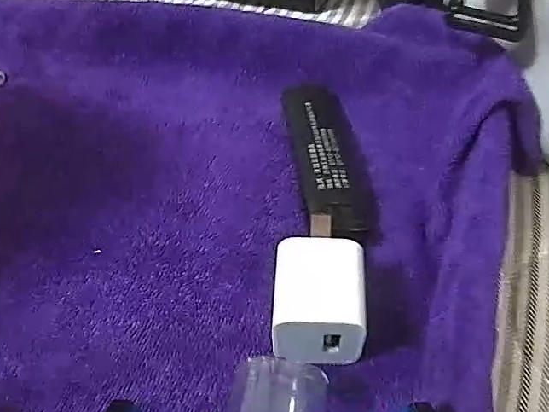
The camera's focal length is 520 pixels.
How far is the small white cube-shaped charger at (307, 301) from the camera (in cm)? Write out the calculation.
Real span ≈ 2.6 cm
Endpoints: (273, 301), (366, 301)
Span in pixels = 366 - 273 = 93 px
Distance from the camera = focal length · real span / span in pixels = 520 · 2.6 / 93 = 14.5 cm
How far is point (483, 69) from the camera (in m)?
0.182
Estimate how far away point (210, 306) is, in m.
0.172
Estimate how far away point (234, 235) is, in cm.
18.7
